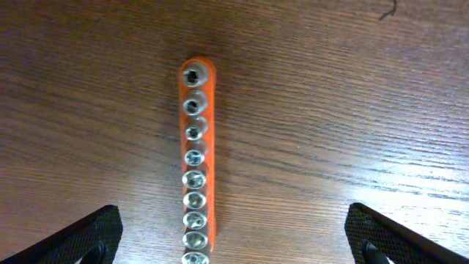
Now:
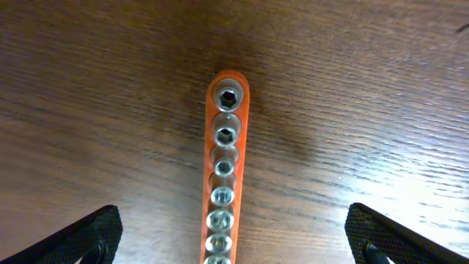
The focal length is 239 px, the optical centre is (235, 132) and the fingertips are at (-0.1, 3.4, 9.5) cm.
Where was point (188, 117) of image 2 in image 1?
[169, 97]
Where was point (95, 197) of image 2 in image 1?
[97, 168]
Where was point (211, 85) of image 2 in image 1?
[181, 68]
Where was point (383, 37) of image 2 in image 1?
[321, 25]
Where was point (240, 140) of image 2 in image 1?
[208, 112]
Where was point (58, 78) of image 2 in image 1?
[63, 68]
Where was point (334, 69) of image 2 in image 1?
[283, 53]
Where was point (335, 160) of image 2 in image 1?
[292, 131]
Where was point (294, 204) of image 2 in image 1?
[263, 172]
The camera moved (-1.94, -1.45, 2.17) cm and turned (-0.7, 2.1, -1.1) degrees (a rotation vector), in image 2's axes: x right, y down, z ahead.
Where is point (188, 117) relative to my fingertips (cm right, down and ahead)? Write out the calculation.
Match in image 1: (169, 97)
Lens distortion: small
Without the rotation = (169, 97) rotated by (0.7, -2.1, 1.1) degrees = (160, 92)
Parallax in x = 160 − 188 = -28 px
Pixels from centre = 160 − 235 = -75 px
Depth = (focal length × move right − pixels from centre × move ahead) ÷ parallax = (239 × (-1.94) − (-75) × 2.17) ÷ (-28) = (-463.66 − (-162.75)) ÷ (-28) = -300.91 ÷ (-28) = 10.7 cm
Right of the camera = (x − centre x) × depth ÷ focal length = (188 − 235) × 10.7 ÷ 239 = -2.1 cm
Down from the camera = (y − centre y) × depth ÷ focal length = (117 − 132) × 10.7 ÷ 239 = -0.7 cm
From the fingertips = (right, down, depth) − fingertips = (-2.1, -0.7, 10.7) − (-0.1, 3.4, 9.5) = (-2.0, -4.1, 1.2) cm
Between the fingers? no
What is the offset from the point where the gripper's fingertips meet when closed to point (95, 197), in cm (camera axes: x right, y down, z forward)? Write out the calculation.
Match in image 1: (97, 168)
Lens distortion: small
Without the rotation = (97, 168) rotated by (0.7, -2.1, 1.1) degrees = (85, 163)
Parallax in y = 163 − 197 = -34 px
Pixels from centre = 163 − 132 = 31 px
Depth = (focal length × move down − pixels from centre × move ahead) ÷ parallax = (239 × (-1.45) − 31 × 2.17) ÷ (-34) = (-346.55 − 67.27) ÷ (-34) = -413.82 ÷ (-34) = 12.2 cm
Right of the camera = (x − centre x) × depth ÷ focal length = (95 − 235) × 12.2 ÷ 239 = -7.1 cm
Down from the camera = (y − centre y) × depth ÷ focal length = (197 − 132) × 12.2 ÷ 239 = 3.3 cm
From the fingertips = (right, down, depth) − fingertips = (-7.1, 3.3, 12.2) − (-0.1, 3.4, 9.5) = (-7.0, -0.1, 2.7) cm
Between the fingers? no
